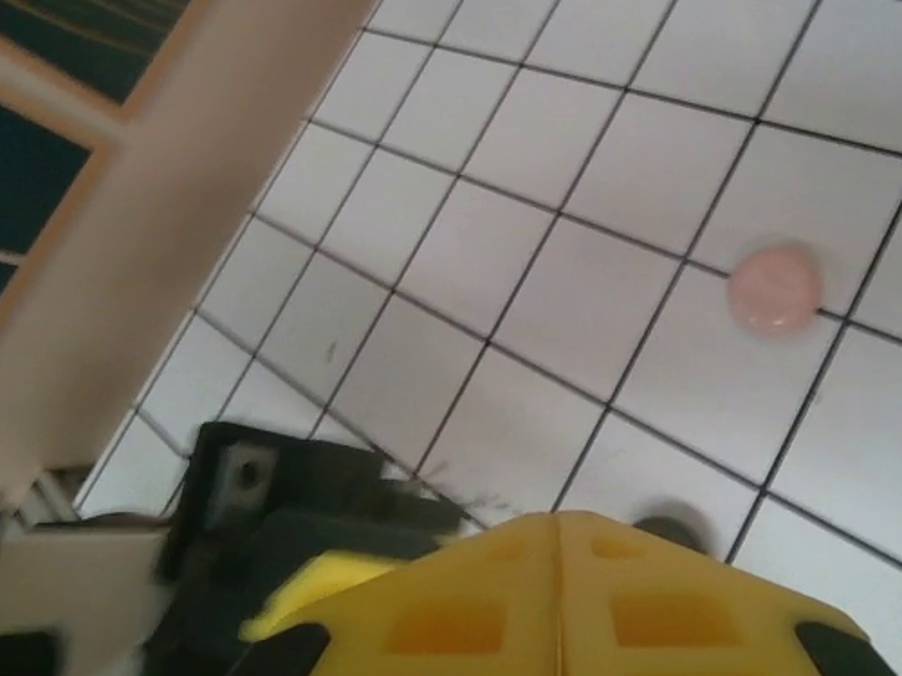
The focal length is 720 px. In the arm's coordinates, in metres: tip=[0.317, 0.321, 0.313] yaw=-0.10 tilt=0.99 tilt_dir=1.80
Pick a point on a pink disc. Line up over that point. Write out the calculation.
Pink disc: at (773, 285)
Where the gripper would land: (836, 600)
Error right in the picture ≈ -0.004 m
Error up in the picture ≈ 0.155 m
Picture right, in the arm's axes = (cos(yaw), sin(yaw)) = (cos(-0.10), sin(-0.10)) = (0.995, -0.100)
Picture up, in the arm's axes = (-sin(yaw), cos(yaw)) = (0.100, 0.995)
Move = error right × picture right + error up × picture up = -0.004 × (0.995, -0.100) + 0.155 × (0.100, 0.995) = (0.012, 0.155) m
New position = tip + move = (0.317, 0.321) + (0.012, 0.155) = (0.329, 0.476) m
Distance to move = √(0.012² + 0.155²) = 0.155 m
Lined up to begin with (within 0.02 m)? 0.155 ≥ 0.02, so no
